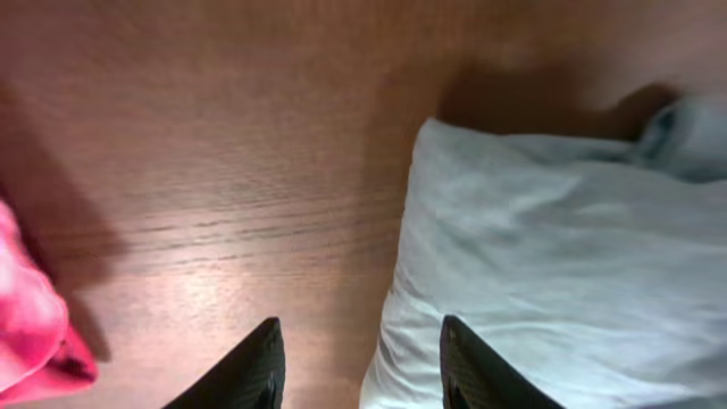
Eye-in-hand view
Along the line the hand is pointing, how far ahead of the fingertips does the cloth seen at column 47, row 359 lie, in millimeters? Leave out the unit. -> 64
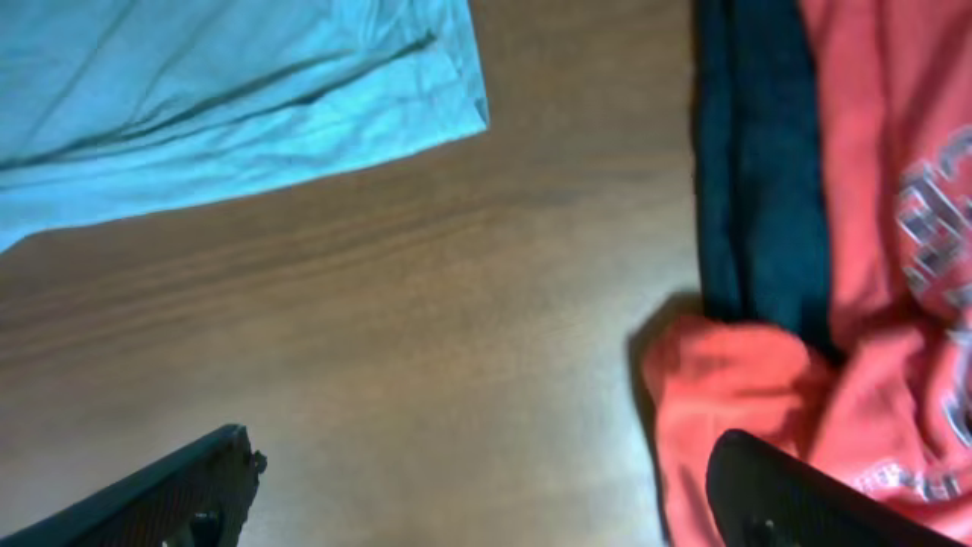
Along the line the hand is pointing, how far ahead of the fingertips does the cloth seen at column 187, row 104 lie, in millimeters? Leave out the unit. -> 216
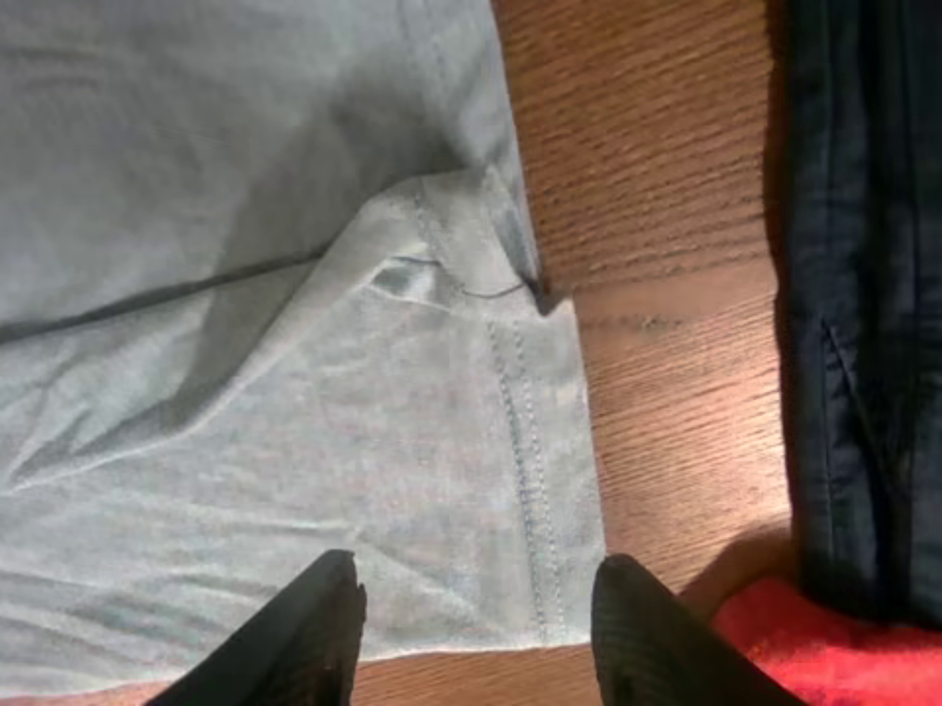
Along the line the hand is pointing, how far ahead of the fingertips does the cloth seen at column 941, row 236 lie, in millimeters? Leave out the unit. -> 67
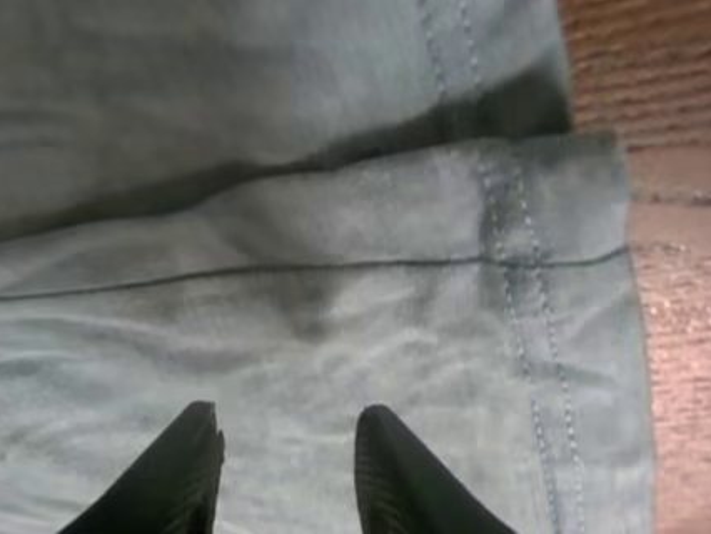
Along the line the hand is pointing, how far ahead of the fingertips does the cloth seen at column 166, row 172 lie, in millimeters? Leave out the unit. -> 32
